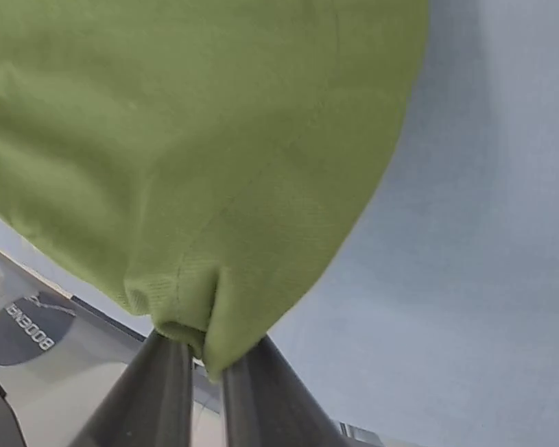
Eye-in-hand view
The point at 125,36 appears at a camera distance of 4.3 inches.
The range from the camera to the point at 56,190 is 6.0 inches.
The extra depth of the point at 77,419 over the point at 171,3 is 2.8 inches.
